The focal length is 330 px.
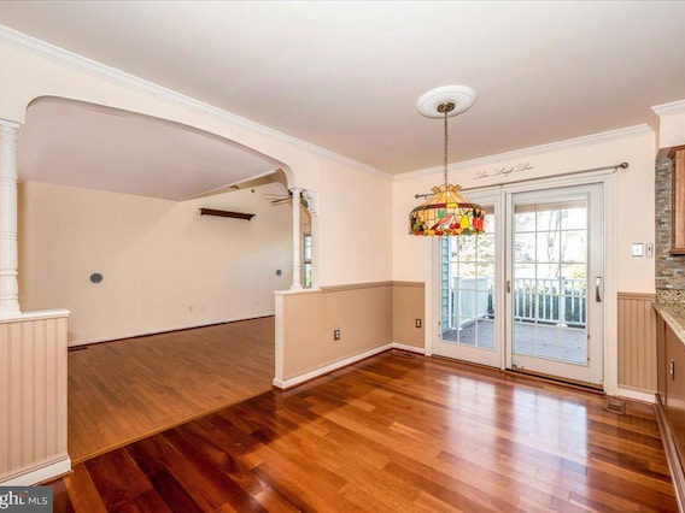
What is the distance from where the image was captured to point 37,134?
3219 mm

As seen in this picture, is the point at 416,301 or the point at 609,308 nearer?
the point at 609,308

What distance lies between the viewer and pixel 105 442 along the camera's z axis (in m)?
2.37

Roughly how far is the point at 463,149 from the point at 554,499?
121 inches

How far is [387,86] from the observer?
7.42ft

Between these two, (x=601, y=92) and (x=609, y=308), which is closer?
(x=601, y=92)

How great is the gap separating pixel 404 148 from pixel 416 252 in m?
1.51

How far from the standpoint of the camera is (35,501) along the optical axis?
70.3 inches

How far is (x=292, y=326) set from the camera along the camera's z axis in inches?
134

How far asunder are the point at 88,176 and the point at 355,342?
14.0 ft

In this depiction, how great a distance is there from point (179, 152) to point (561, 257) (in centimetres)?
426

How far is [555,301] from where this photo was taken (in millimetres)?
3367

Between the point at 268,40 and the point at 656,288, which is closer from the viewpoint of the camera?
the point at 268,40

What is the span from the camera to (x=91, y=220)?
5.32 m

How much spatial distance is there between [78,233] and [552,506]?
647 cm

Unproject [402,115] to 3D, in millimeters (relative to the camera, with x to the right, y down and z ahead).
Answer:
(503, -1177, 2706)

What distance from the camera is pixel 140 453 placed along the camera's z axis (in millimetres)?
2239

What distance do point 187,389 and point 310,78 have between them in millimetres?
3044

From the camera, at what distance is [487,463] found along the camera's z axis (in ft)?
6.65

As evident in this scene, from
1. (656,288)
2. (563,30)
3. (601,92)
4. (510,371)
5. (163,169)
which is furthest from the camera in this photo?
(163,169)

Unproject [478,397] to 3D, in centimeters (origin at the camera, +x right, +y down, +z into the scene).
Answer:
(126, 131, 297)

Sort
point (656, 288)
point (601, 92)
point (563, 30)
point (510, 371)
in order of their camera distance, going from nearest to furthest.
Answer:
point (563, 30) → point (601, 92) → point (656, 288) → point (510, 371)

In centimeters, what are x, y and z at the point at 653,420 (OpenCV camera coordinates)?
(247, 131, 250)
